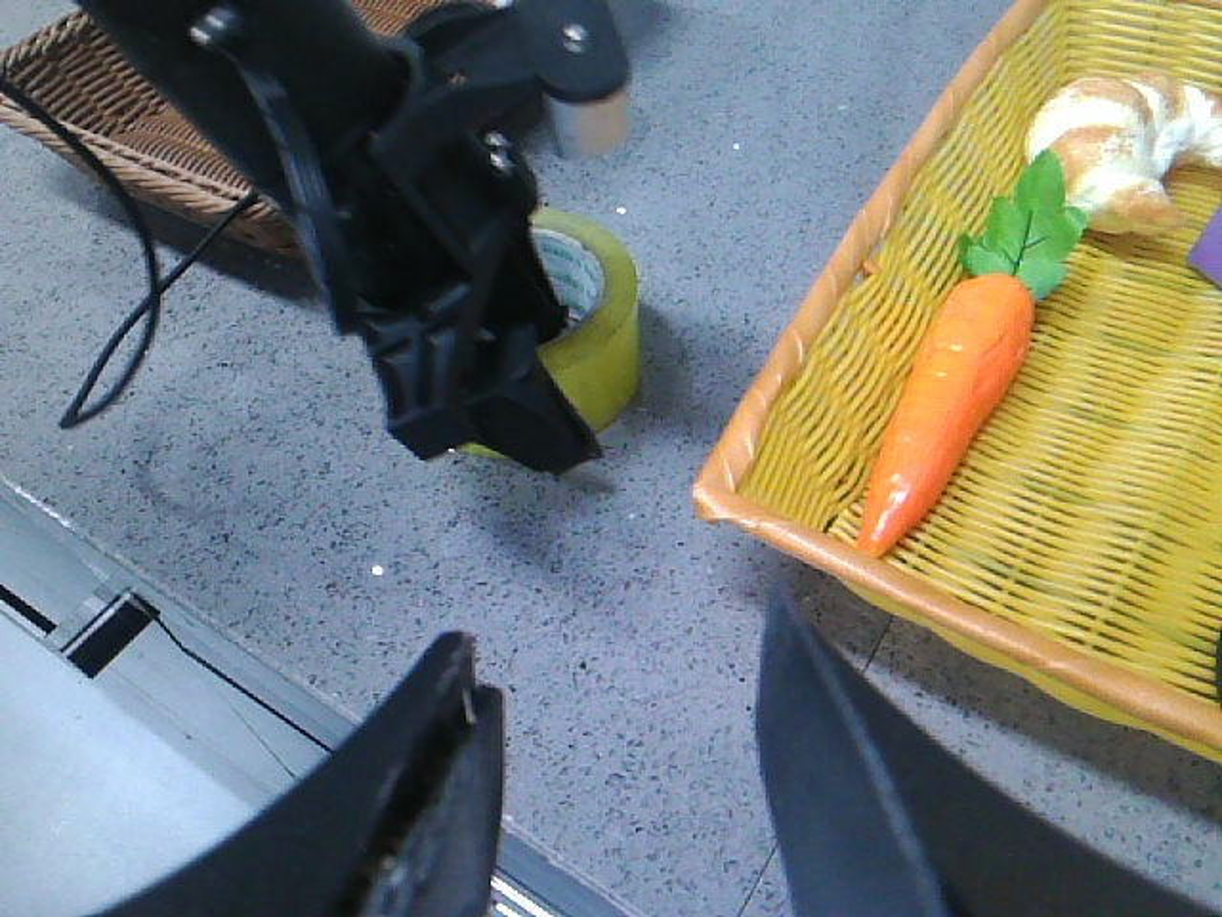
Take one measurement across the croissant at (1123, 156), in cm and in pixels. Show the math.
True size ≈ 7.4 cm
Edge pixels: (1123, 79), (1123, 232)
Size in pixels = 232 − 79 = 153 px
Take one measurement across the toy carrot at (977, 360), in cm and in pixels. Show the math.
True size ≈ 3.6 cm
Edge pixels: (926, 336), (1012, 378)
Size in pixels = √((1012 − 926)² + (378 − 336)²) = 96 px
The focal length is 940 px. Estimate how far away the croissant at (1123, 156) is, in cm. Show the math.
Distance = focal length × true size / size in pixels = 940 × 7.4 / 153 = 45.5 cm
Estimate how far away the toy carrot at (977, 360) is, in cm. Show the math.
Distance = focal length × true size / size in pixels = 940 × 3.6 / 96 = 35.2 cm
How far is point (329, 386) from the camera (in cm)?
43.4
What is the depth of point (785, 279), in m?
0.463
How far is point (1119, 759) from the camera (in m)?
0.306
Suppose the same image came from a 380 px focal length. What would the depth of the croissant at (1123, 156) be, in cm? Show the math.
Distance = focal length × true size / size in pixels = 380 × 7.4 / 153 = 18.4 cm
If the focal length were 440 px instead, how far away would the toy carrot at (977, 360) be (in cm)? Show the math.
Distance = focal length × true size / size in pixels = 440 × 3.6 / 96 = 16.5 cm
